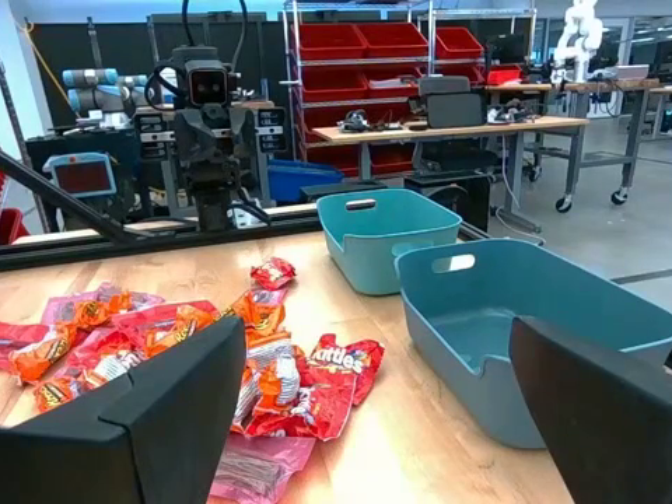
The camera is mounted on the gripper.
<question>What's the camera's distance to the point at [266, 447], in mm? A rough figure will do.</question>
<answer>Approx. 310 mm</answer>
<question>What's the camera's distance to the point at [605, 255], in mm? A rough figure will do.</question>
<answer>Approx. 2641 mm</answer>
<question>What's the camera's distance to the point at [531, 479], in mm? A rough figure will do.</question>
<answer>Approx. 282 mm</answer>
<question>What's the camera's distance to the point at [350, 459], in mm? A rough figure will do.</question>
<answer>Approx. 304 mm</answer>
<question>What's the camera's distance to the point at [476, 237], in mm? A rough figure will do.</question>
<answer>Approx. 667 mm</answer>
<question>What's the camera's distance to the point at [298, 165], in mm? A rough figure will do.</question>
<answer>Approx. 3248 mm</answer>
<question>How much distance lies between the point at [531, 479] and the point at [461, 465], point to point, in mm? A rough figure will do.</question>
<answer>Approx. 43 mm</answer>
